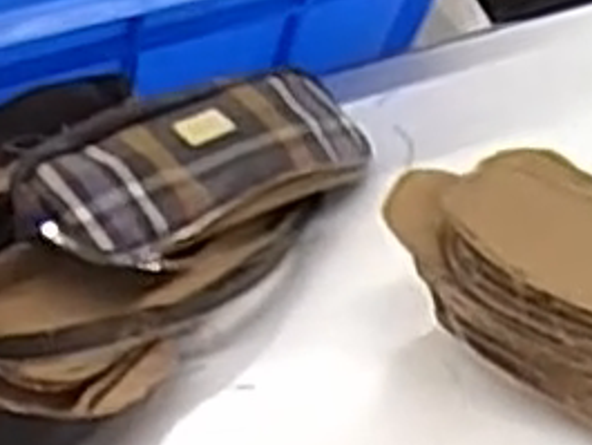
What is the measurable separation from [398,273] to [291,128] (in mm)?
80

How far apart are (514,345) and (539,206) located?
0.060 m

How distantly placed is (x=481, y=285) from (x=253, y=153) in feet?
0.401

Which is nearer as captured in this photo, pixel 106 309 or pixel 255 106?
pixel 106 309

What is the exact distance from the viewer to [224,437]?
53.4 cm

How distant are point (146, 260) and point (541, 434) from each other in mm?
160

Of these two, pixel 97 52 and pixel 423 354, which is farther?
pixel 97 52

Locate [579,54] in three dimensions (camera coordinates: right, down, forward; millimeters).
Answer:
(141, -83, 754)

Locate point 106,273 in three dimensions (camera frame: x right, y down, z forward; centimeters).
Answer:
(-7.2, 2.0, 55.7)

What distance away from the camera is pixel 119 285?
0.555 metres

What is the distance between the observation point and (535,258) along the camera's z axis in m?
0.550

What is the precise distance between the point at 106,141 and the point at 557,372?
0.200m

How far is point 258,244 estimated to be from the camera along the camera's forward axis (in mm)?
603

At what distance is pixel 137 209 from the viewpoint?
0.568m

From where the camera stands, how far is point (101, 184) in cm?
56.8

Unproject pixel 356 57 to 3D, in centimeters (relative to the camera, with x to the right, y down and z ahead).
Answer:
(3.0, -8.3, 75.6)

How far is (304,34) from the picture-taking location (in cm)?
71.8

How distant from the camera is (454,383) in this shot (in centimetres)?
55.5

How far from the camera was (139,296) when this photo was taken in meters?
0.552

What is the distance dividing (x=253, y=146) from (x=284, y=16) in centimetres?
10.7
